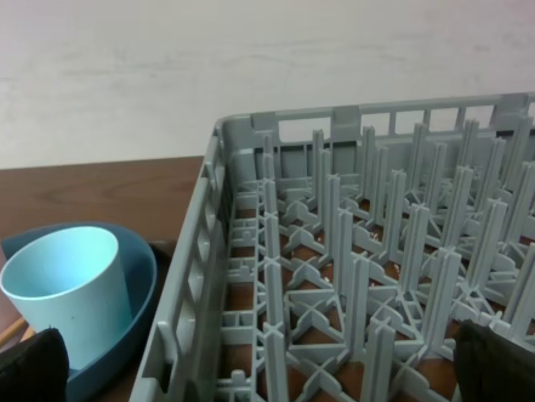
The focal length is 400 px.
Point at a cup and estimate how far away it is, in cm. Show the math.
Location: (87, 296)
Opposite edges: (31, 325), (118, 256)
Apparent size = √((118 − 31)² + (325 − 256)²) = 111 px
Physical size ≈ 6.8 cm
Distance = focal length × physical size / apparent size = 400 × 6.8 / 111 = 24.5 cm
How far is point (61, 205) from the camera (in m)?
0.520
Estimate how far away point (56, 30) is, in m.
0.532
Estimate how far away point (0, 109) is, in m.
0.594
